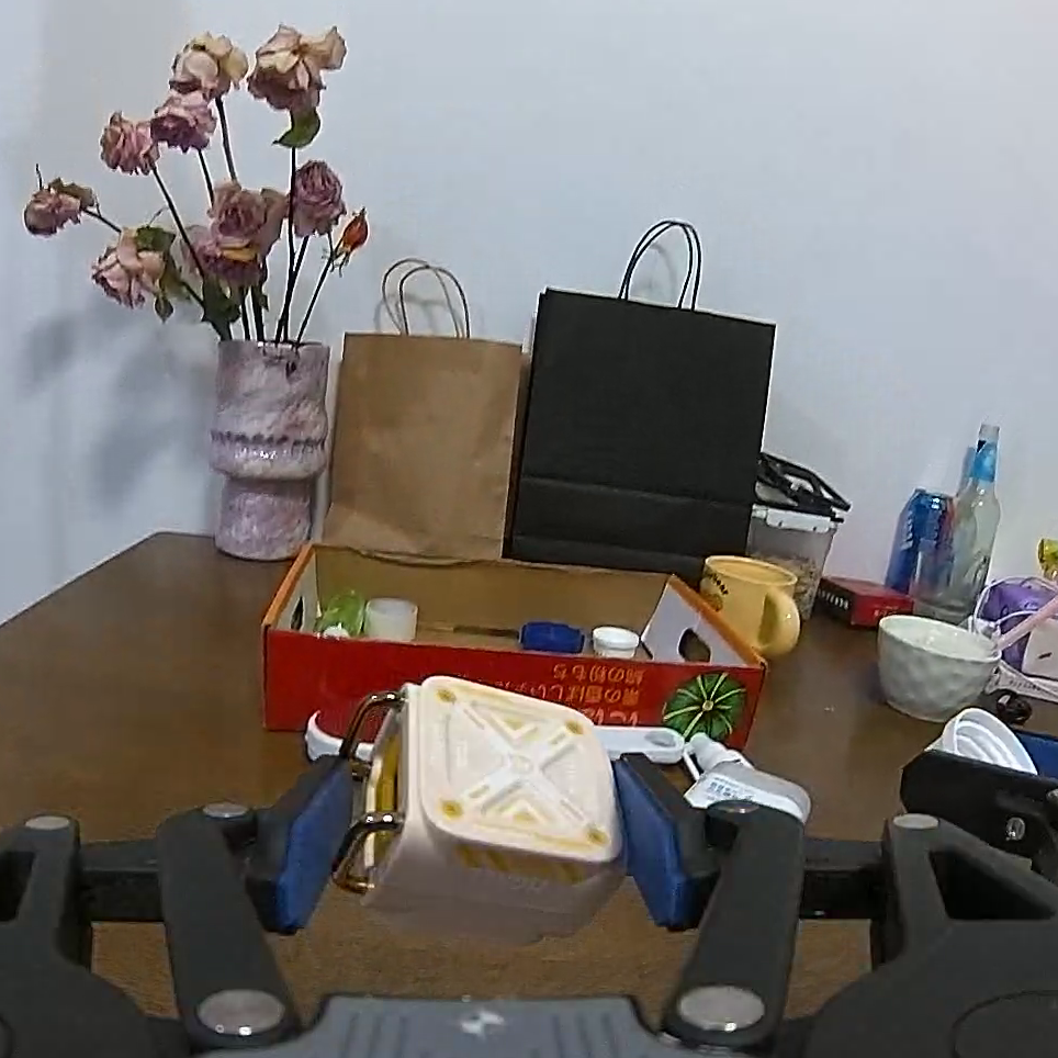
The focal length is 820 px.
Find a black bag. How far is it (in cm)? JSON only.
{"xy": [643, 401], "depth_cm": 83.9}
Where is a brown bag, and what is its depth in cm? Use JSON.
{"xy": [424, 405], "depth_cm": 89.7}
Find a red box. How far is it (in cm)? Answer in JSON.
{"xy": [698, 678], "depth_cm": 52.3}
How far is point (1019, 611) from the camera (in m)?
0.743
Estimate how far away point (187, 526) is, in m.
1.006
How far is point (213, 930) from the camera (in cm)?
7.3
